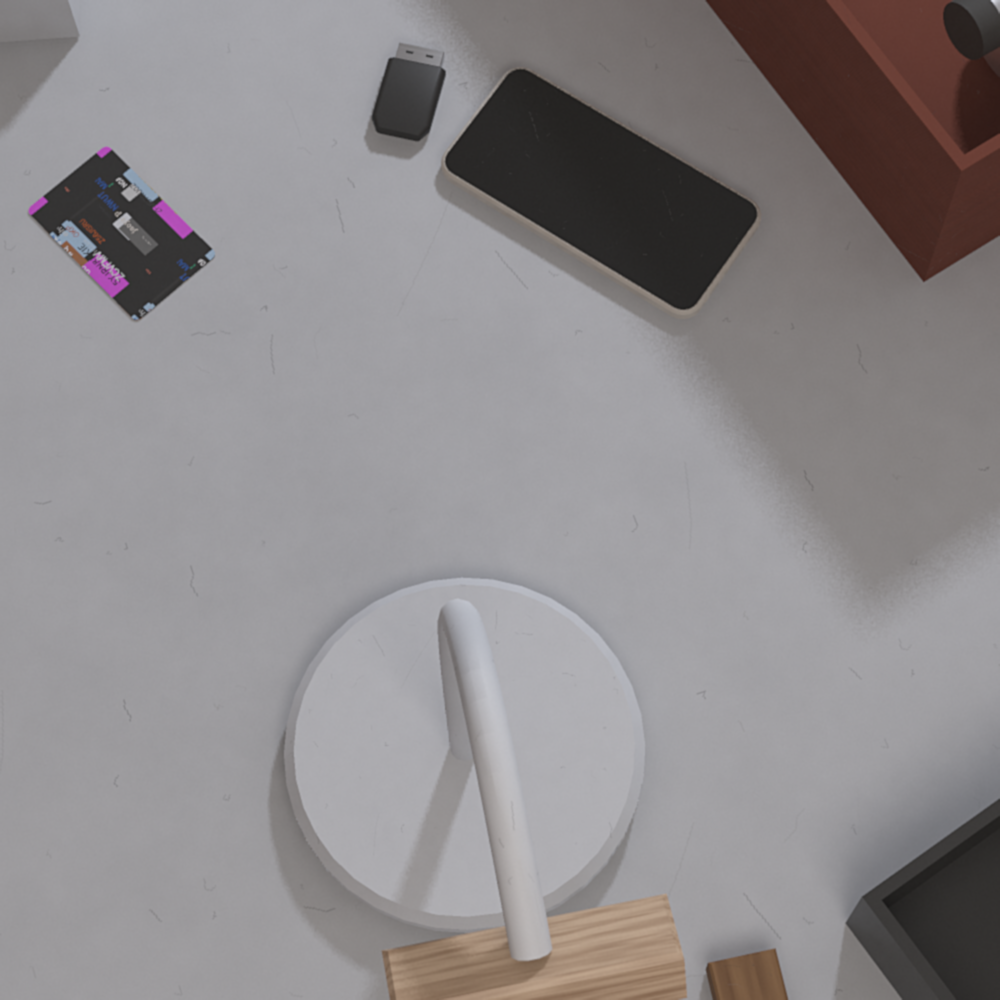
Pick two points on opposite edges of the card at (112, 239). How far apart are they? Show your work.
Real span ~ 5.3 cm
Edge pixels: (84, 268), (158, 195)
Span in the image = sqrt((158 - 84)**2 + (268 - 195)**2) = 104 px
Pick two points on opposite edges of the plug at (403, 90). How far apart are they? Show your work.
Real span ~ 3.0 cm
Edge pixels: (381, 84), (438, 100)
Span in the image = sqrt((438 - 381)**2 + (100 - 84)**2) = 59 px
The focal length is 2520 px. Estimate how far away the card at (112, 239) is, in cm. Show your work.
Depth = focal length * real span / span in the image = 2520 * 5.3 / 104 = 128.4 cm
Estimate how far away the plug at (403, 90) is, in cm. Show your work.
Depth = focal length * real span / span in the image = 2520 * 3.0 / 59 = 128.1 cm
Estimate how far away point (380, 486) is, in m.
1.226
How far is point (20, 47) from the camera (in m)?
1.312
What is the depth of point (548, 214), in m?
1.265
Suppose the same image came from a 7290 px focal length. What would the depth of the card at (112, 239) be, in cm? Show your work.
Depth = focal length * real span / span in the image = 7290 * 5.3 / 104 = 371.5 cm
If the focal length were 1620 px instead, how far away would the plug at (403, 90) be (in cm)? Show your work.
Depth = focal length * real span / span in the image = 1620 * 3.0 / 59 = 82.4 cm
